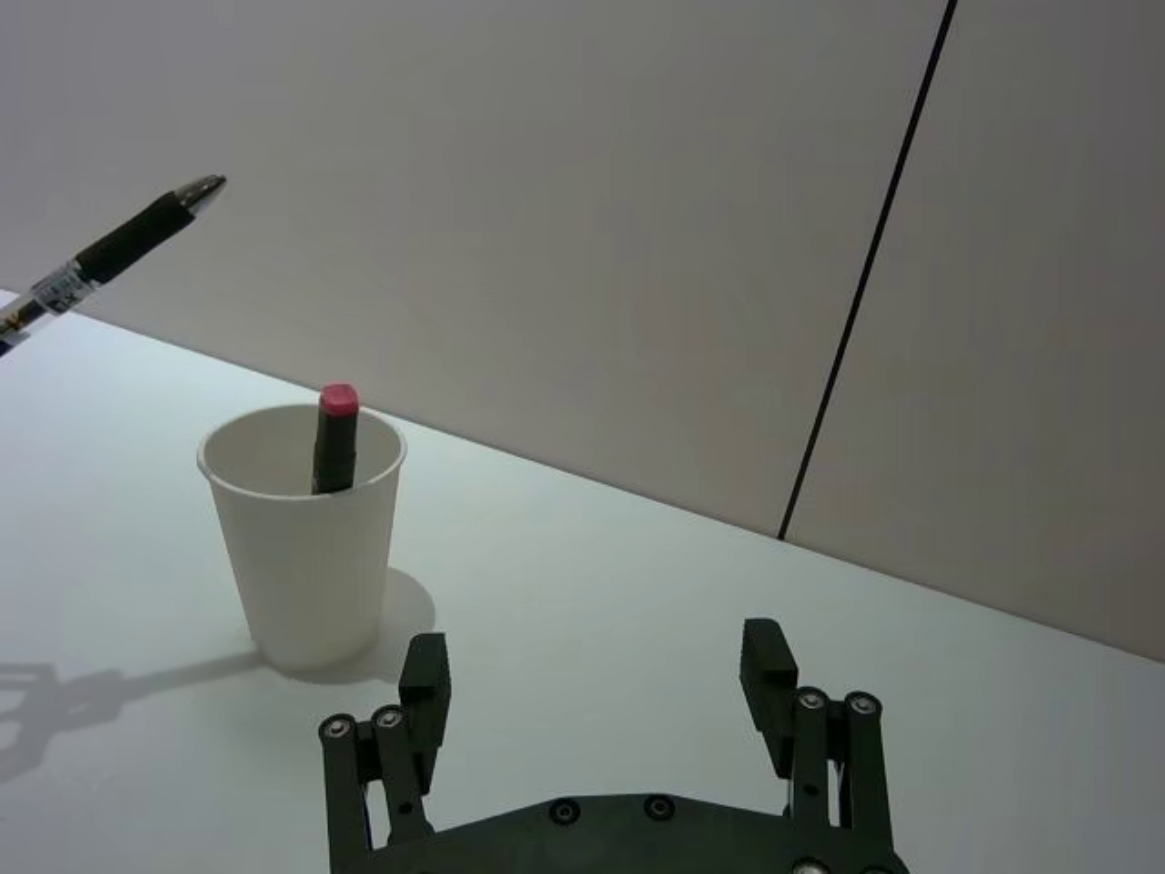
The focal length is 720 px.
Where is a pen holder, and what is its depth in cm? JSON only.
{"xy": [301, 536], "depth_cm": 29.8}
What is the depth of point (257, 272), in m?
0.58
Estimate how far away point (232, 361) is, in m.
0.63
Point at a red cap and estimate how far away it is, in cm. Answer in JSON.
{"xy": [339, 397], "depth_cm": 27.0}
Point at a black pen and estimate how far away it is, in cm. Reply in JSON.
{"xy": [111, 244], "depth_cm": 24.0}
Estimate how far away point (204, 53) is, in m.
0.51
